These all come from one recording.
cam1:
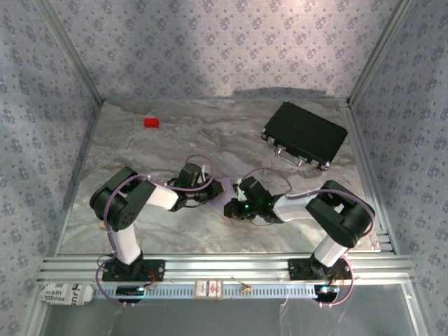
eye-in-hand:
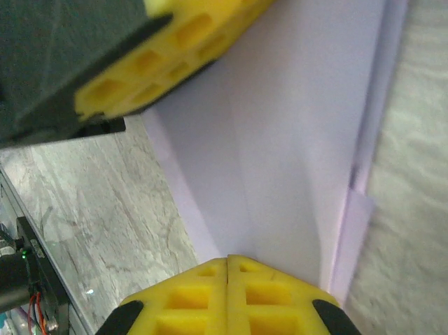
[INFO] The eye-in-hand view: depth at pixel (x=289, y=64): 7.4 cm.
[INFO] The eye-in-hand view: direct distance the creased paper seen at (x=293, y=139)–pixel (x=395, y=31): 3.3 cm.
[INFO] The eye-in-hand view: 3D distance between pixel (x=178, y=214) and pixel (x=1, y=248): 43.8 cm.
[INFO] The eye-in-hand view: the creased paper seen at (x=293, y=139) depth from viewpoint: 7.6 cm.
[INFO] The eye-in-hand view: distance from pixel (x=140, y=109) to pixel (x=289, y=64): 5.2 cm.
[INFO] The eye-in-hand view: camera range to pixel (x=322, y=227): 7.2 cm.
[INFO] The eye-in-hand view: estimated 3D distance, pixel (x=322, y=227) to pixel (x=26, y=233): 41.1 cm.
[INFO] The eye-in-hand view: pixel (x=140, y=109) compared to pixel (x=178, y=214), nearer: Pixel (x=140, y=109).
